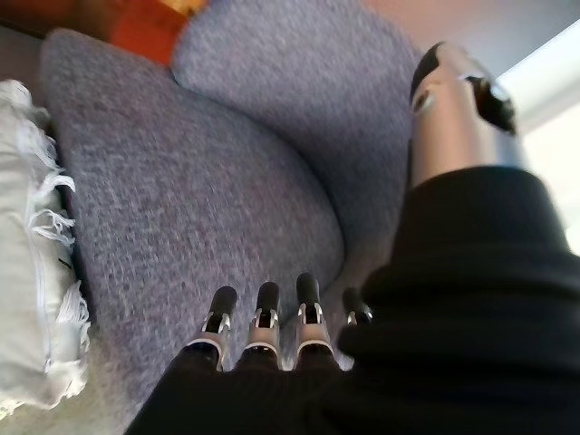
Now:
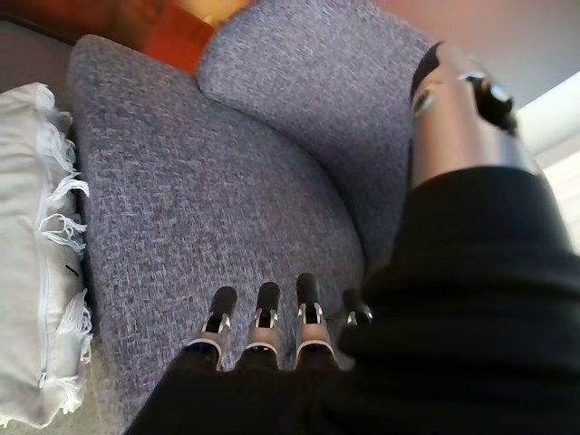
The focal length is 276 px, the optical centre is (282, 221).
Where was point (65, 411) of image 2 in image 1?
[69, 395]
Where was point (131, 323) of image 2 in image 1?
[129, 309]
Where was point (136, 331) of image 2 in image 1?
[134, 315]
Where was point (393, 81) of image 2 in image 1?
[363, 67]
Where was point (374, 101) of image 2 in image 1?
[346, 88]
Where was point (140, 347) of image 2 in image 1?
[139, 330]
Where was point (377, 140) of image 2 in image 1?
[351, 126]
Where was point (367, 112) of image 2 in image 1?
[340, 99]
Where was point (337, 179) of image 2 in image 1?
[315, 166]
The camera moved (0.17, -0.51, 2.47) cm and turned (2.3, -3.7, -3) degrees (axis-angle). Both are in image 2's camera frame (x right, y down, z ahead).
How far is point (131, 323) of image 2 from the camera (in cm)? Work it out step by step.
In image 1: (129, 309)
Lens distortion: small
Corrected for the turn = (129, 309) rotated by (-2.3, 3.7, 3) degrees = (145, 311)
Shift in x = 145 - 131 = 14 px
Pixels from centre = 145 - 282 = -137 px
Depth = (focal length * move right - pixels from centre * move ahead) / shift = (276 * 0.17 - (-137) * 2.47) / 14 = (46.92 - (-338.39)) / 14 = 385.31 / 14 = 27.5 cm
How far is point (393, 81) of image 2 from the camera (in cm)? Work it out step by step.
In image 1: (363, 67)
Lens distortion: small
Corrected for the turn = (363, 67) rotated by (-2.3, 3.7, 3) degrees = (389, 83)
Shift in x = 389 - 393 = -4 px, too small to triangulate
Depth by eye ~ 61.4 cm
